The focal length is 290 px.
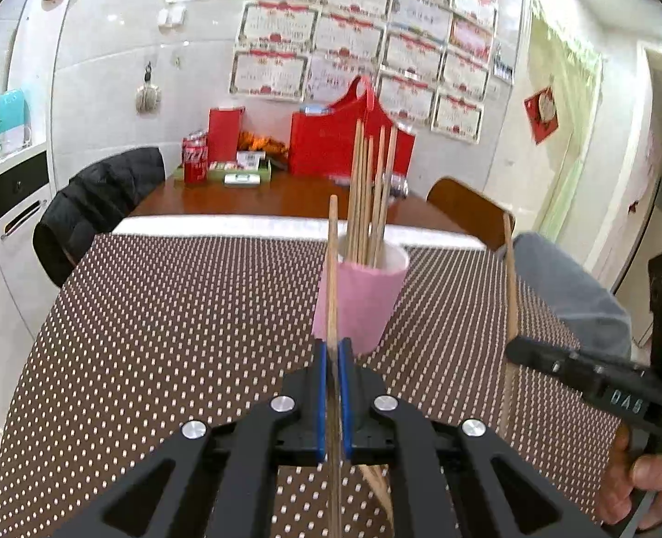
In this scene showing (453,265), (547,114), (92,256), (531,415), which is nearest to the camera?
(531,415)

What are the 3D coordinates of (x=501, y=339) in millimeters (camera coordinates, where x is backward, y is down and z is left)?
(-351, 101, -246)

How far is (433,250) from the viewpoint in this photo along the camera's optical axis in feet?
1.826

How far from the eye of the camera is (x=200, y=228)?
466mm

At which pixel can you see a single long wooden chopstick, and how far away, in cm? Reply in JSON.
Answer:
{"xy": [333, 263], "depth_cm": 16.4}

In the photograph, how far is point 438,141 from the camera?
3.639 feet

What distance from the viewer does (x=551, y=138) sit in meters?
1.338

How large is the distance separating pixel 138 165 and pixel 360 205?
0.666 meters

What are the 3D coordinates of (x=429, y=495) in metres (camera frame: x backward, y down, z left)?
(-0.043, 0.047, -0.021)

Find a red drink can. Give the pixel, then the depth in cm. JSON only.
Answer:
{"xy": [196, 161], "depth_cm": 64.1}

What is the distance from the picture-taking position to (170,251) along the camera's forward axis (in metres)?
0.391

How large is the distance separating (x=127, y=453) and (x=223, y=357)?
0.453ft

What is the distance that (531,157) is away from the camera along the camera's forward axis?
1382 millimetres

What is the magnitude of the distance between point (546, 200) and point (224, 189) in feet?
6.920

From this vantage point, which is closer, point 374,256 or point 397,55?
point 374,256

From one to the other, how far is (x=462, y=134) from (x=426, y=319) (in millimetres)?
1124

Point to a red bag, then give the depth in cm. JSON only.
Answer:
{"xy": [341, 138], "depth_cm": 83.3}

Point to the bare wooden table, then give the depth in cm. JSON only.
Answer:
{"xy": [258, 203], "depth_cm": 62.0}

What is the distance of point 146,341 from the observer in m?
0.247

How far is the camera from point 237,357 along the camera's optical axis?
0.870ft

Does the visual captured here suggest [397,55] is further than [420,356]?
Yes
